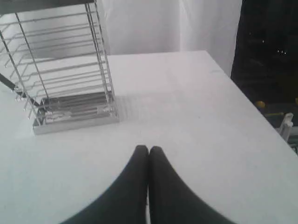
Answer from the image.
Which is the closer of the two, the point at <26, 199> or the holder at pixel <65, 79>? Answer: The point at <26, 199>.
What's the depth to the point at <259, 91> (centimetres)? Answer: 153.2 cm.
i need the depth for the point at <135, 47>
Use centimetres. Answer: 75.4 cm.
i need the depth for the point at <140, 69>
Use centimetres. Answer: 63.0 cm.
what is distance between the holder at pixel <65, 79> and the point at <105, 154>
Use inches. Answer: 13.0 in.
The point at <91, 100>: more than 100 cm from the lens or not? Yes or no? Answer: No.
